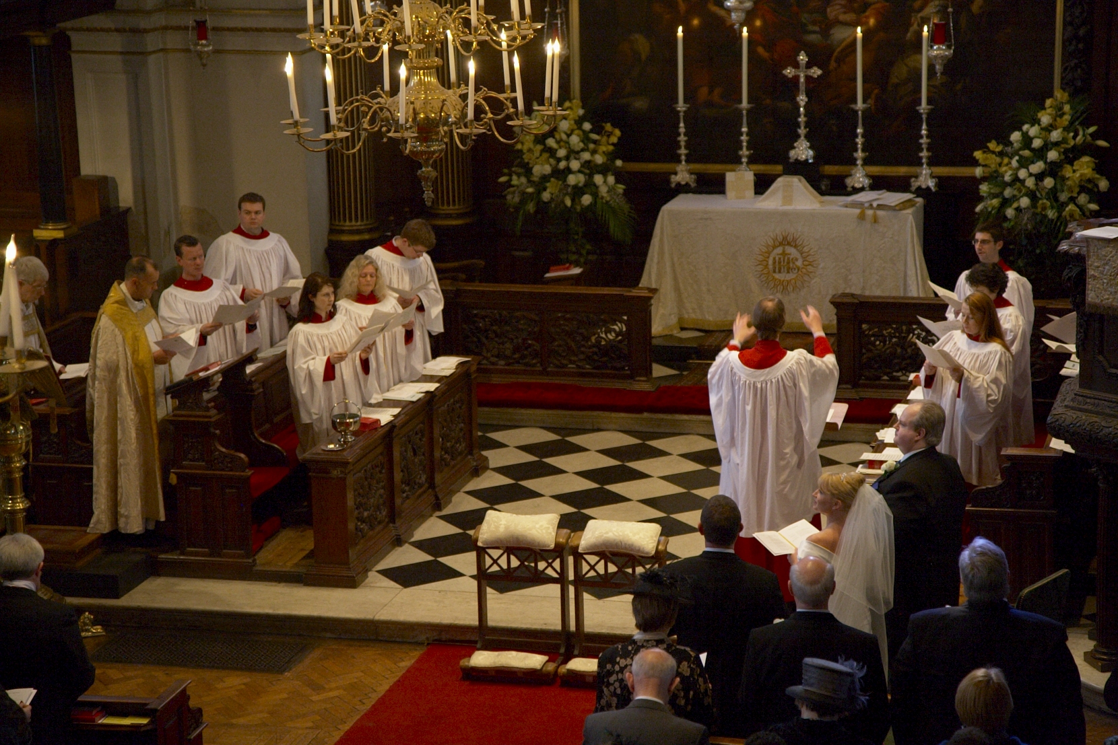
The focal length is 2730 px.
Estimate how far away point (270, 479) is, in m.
16.61
